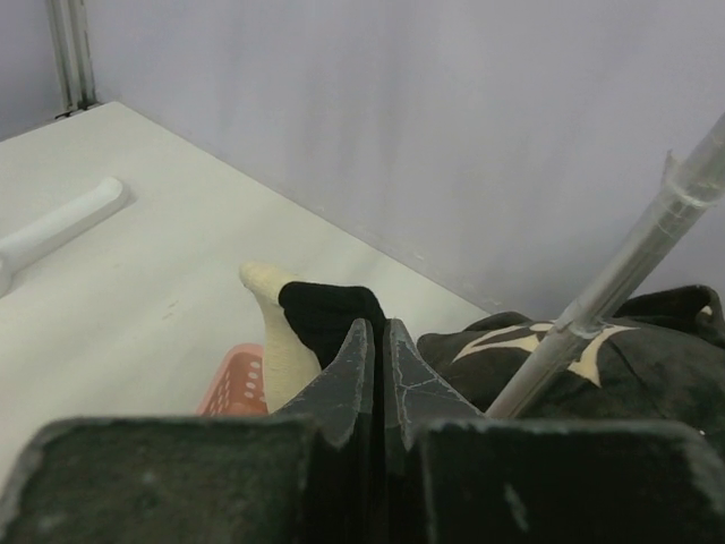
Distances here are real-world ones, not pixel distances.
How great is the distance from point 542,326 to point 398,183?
0.26 metres

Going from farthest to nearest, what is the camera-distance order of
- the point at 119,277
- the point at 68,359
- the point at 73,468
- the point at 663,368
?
the point at 119,277 → the point at 68,359 → the point at 663,368 → the point at 73,468

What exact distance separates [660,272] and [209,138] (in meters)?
0.61

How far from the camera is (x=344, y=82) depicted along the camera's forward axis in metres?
0.57

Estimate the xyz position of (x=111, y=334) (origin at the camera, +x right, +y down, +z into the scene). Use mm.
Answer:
(-246, 62, 491)

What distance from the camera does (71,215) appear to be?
1.827 ft

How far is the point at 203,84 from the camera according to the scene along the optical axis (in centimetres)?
66.6

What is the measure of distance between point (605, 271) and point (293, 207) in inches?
19.35

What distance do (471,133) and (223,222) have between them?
1.076 ft

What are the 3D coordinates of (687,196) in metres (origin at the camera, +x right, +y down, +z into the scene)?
(0.152, -0.035, 0.220)

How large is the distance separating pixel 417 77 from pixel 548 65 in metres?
0.14

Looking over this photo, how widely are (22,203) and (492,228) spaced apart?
0.55 meters

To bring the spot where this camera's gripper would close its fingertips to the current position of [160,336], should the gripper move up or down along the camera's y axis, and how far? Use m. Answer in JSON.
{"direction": "down", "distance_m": 0.047}

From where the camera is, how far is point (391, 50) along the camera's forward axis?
525 millimetres

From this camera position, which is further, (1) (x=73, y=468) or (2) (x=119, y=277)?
(2) (x=119, y=277)

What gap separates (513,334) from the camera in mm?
444

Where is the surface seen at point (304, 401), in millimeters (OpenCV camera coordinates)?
(-10, 23, 86)

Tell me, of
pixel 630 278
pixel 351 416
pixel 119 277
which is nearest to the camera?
pixel 351 416

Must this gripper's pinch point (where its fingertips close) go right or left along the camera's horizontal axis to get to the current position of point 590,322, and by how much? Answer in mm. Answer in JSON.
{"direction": "right", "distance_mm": 131}

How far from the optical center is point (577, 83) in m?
0.46

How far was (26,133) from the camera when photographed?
65.3 centimetres

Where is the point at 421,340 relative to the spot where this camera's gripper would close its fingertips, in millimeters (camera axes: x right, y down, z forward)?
(64, 61, 410)

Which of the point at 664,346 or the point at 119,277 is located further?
the point at 119,277

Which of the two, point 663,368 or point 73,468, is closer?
point 73,468

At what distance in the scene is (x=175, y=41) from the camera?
0.65 metres

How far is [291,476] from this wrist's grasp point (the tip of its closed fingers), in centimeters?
11.5

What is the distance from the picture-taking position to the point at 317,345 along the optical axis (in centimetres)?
17.7
